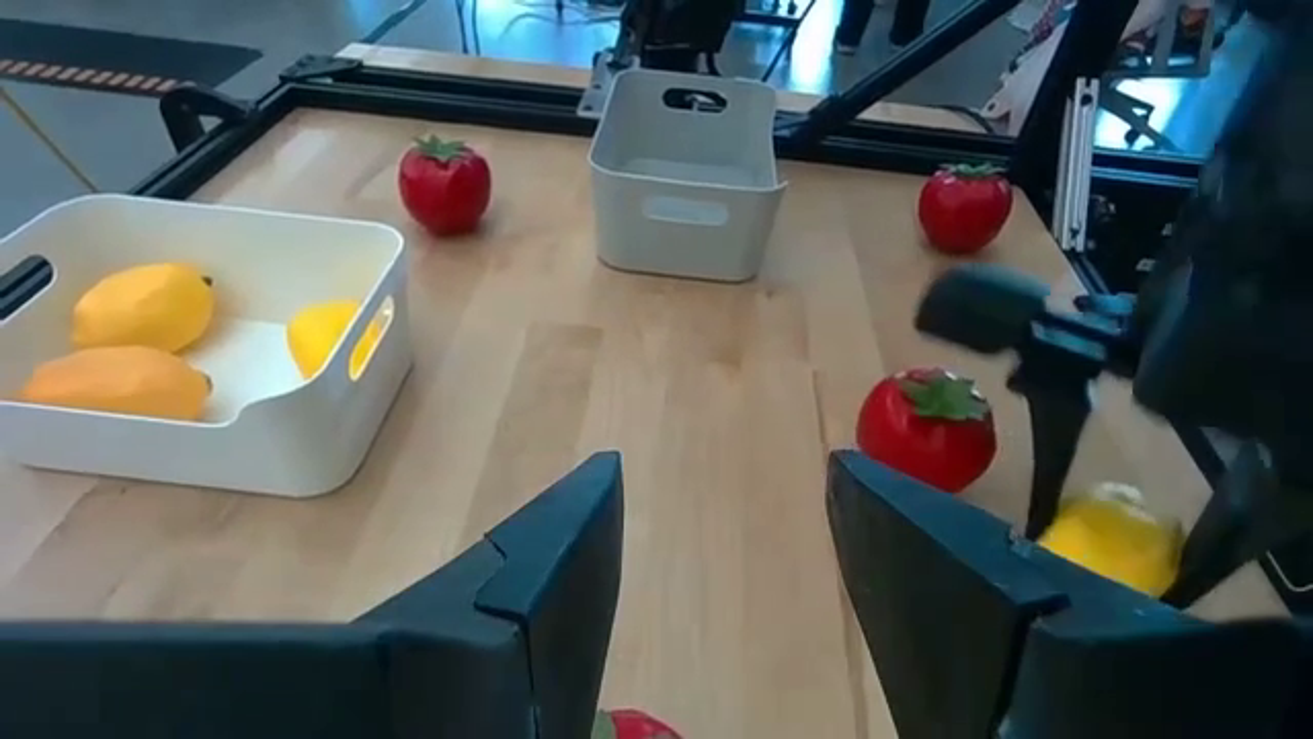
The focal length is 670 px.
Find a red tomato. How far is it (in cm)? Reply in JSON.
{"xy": [928, 419], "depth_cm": 32.5}
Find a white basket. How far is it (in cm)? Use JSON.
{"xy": [682, 157], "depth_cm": 60.8}
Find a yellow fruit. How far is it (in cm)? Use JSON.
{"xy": [148, 306], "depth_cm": 36.2}
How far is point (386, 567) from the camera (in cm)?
31.2
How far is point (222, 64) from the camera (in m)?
2.65
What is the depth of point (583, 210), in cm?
55.3
